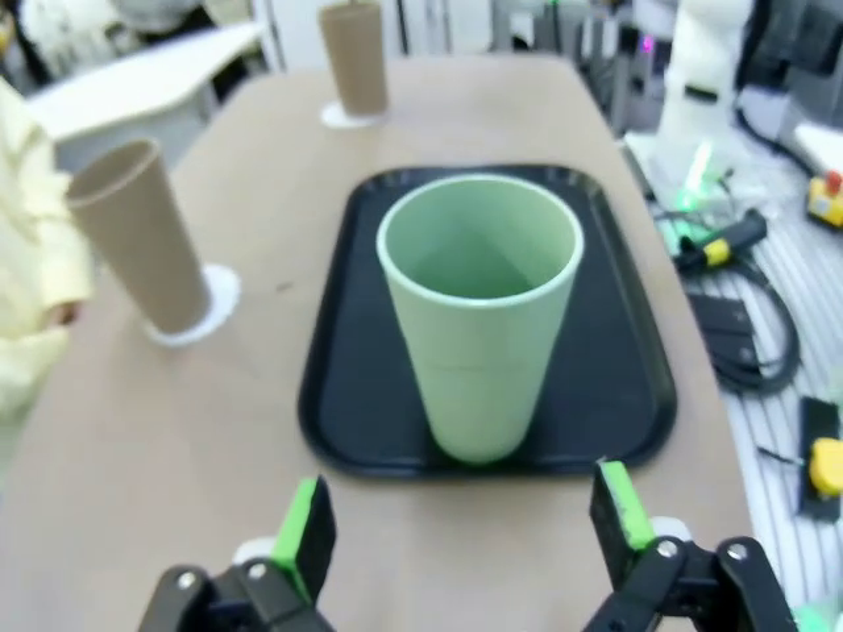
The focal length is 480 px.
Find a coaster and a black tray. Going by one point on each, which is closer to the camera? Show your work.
Coaster: pixel (224, 282), depth ~ 42.7 cm
Black tray: pixel (607, 404), depth ~ 31.6 cm
Depths: 31.6 < 42.7
Closer: black tray
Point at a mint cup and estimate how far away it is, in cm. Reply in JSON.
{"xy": [478, 250], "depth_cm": 25.0}
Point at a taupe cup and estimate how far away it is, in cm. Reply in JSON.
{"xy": [121, 200], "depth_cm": 27.5}
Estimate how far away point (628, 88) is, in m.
2.280
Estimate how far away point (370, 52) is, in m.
0.533
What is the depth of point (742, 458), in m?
0.414
